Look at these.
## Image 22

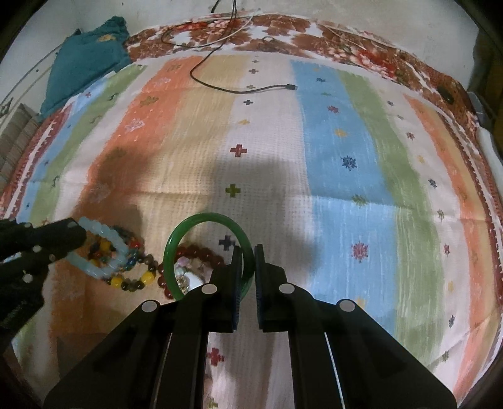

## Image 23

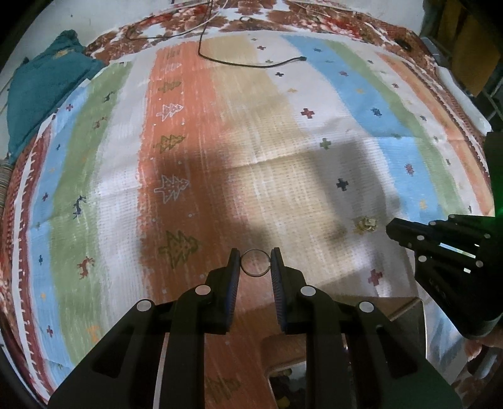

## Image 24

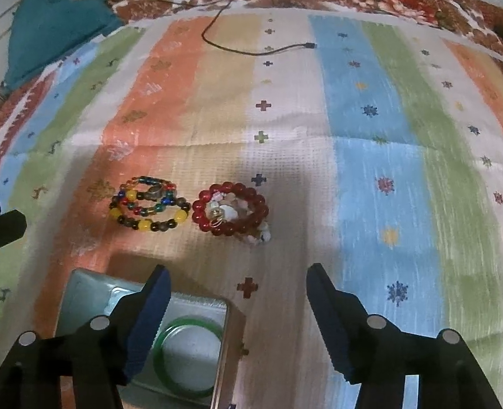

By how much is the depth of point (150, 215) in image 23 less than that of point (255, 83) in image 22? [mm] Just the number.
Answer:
122
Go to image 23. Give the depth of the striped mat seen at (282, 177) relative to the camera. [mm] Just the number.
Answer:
209
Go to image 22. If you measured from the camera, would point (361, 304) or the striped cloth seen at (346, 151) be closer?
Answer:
point (361, 304)
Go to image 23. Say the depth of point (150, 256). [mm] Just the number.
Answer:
168
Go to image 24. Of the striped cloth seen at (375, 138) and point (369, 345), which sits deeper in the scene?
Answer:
striped cloth seen at (375, 138)
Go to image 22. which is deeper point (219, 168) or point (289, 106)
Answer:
point (289, 106)
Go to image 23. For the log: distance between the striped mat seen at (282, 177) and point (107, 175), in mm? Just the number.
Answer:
221
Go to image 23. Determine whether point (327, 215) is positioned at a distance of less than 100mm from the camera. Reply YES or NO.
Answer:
NO
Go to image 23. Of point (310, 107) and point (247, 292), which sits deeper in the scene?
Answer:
point (310, 107)
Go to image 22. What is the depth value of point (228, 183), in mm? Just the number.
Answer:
211
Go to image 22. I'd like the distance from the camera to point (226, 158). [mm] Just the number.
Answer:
227
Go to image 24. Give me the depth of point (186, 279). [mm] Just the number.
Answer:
241
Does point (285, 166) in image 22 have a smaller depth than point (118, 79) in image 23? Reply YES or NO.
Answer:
YES
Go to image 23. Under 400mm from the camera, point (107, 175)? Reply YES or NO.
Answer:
YES
